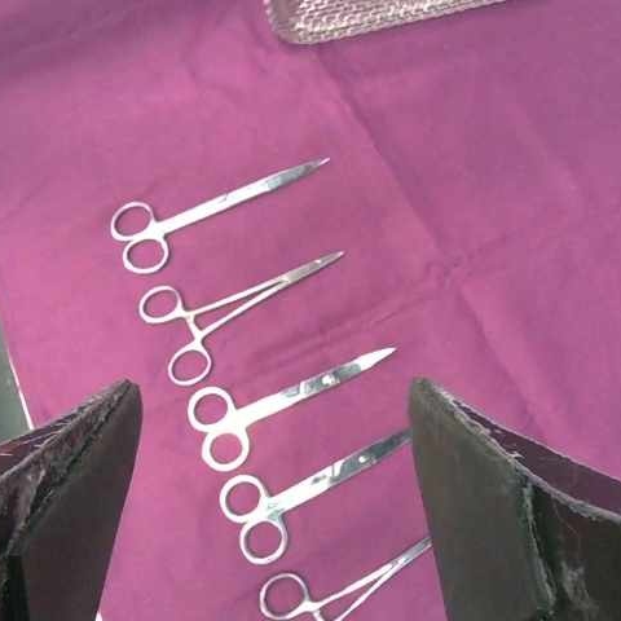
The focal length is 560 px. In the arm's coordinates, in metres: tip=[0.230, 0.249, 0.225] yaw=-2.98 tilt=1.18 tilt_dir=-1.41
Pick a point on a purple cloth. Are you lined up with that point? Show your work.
Purple cloth: at (572, 194)
Going straight down, the gripper lands at: (280, 450)
Error right in the picture: about 0.204 m
Error up in the picture: about 0.174 m
Picture right, in the arm's axes = (cos(yaw), sin(yaw)) = (cos(-2.98), sin(-2.98)) = (-0.987, -0.161)
Picture up, in the arm's axes = (-sin(yaw), cos(yaw)) = (0.161, -0.987)
Move = error right * picture right + error up * picture up = 0.204 * (-0.987, -0.161) + 0.174 * (0.161, -0.987) = (-0.173, -0.205) m
Target = tip + move = (0.230, 0.249) + (-0.173, -0.205) = (0.057, 0.044) m
Length of the move = sqrt((-0.173)^2 + (-0.205)^2) = 0.268 m
Lined up (within 0.02 m)? 0.268 >= 0.02, so no
